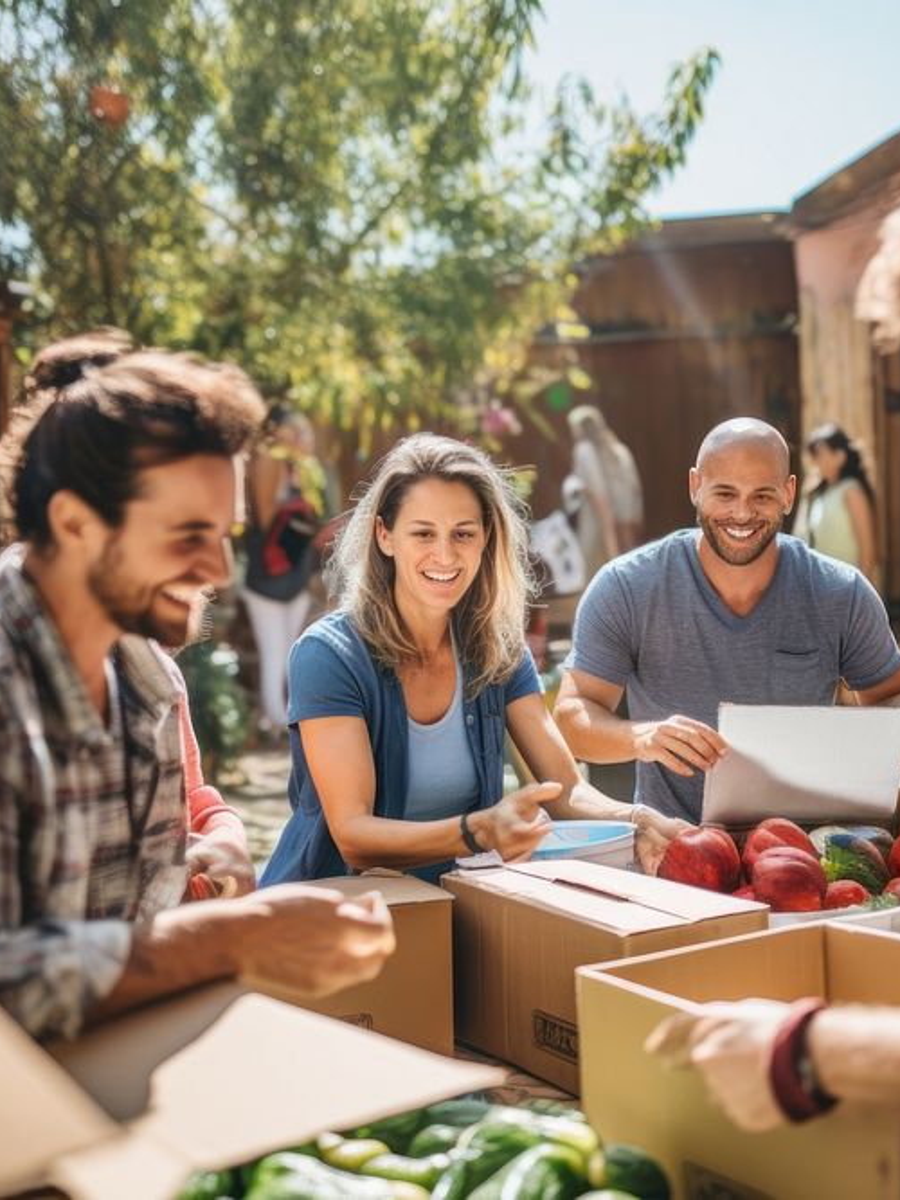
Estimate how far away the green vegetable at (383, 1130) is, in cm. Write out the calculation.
Endpoints: (349, 1135), (426, 1114)
True span ≈ 10.2 cm
Apparent span = sqrt((426 - 349)^2 + (1135 - 1114)^2) = 80 px
Focal length ≈ 1390 px
Depth = focal length * true span / apparent span = 1390 * 10.2 / 80 = 177.2 cm
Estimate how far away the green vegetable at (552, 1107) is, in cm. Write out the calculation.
Endpoints: (521, 1104), (578, 1108)
True span ≈ 7.6 cm
Apparent span = sqrt((578 - 521)^2 + (1108 - 1104)^2) = 57 px
Depth = focal length * true span / apparent span = 1390 * 7.6 / 57 = 185.3 cm
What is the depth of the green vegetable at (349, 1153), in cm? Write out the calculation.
Endpoints: (318, 1141), (389, 1151)
True span ≈ 8.6 cm
Apparent span = sqrt((389 - 318)^2 + (1151 - 1141)^2) = 72 px
Depth = focal length * true span / apparent span = 1390 * 8.6 / 72 = 166.0 cm
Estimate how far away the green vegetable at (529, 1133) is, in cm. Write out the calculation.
Endpoints: (476, 1123), (596, 1148)
True span ≈ 14.0 cm
Apparent span = sqrt((596 - 476)^2 + (1148 - 1123)^2) = 123 px
Depth = focal length * true span / apparent span = 1390 * 14.0 / 123 = 158.2 cm
